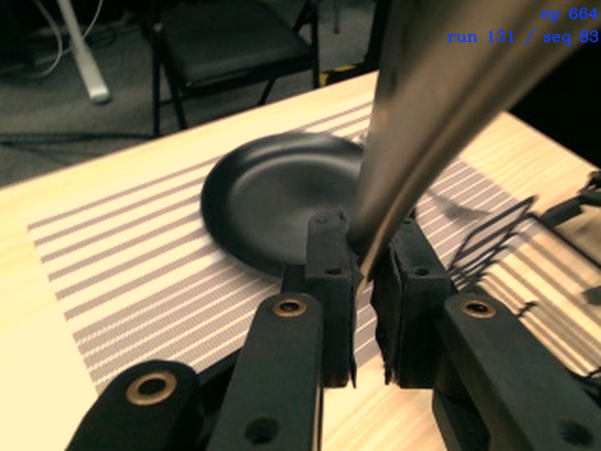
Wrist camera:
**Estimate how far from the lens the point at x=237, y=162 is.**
43.8 centimetres.

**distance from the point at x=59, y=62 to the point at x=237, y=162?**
181.4 centimetres.

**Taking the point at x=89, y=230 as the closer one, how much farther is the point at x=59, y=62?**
143.0 centimetres.

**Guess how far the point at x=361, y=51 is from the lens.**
198.0 centimetres.

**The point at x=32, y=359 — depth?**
31.5 centimetres.

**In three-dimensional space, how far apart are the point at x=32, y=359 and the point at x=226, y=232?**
17.4 centimetres.

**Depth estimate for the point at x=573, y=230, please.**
42.2 centimetres.

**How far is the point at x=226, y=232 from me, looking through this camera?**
38.1 centimetres.

